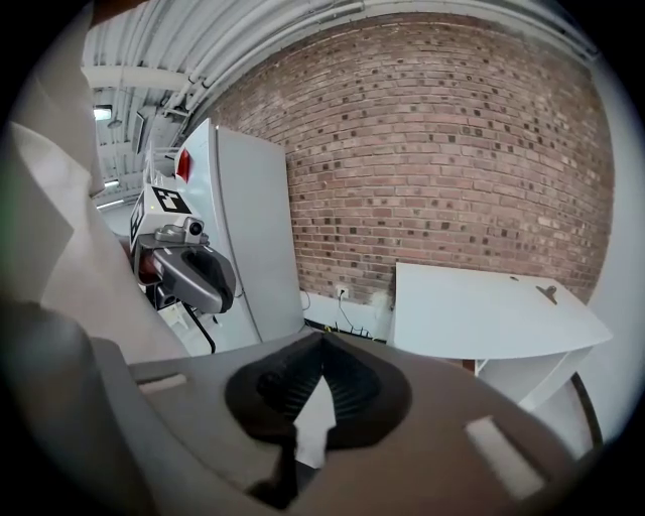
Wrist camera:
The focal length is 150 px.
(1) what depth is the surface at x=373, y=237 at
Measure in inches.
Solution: Roughly 37 inches
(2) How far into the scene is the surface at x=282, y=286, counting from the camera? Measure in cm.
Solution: Roughly 108 centimeters
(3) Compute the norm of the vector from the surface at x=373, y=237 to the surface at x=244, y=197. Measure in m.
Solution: Roughly 0.78 meters
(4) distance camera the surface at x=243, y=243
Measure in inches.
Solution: Roughly 29 inches
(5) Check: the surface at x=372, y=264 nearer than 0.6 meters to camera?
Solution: No
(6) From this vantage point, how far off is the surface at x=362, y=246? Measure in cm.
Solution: Roughly 99 centimeters
